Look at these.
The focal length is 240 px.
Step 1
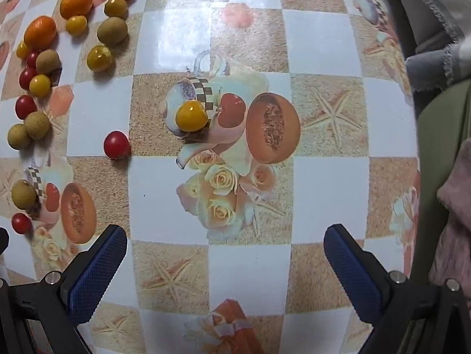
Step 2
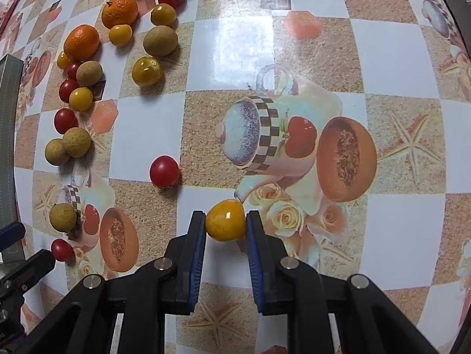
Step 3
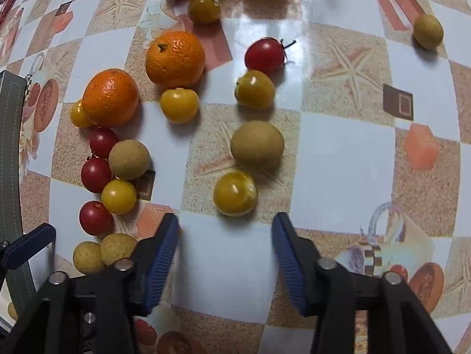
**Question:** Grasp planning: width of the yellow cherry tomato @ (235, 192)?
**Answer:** 2.2 cm

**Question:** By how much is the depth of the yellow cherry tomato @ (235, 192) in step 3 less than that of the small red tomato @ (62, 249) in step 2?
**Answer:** 5.2 cm

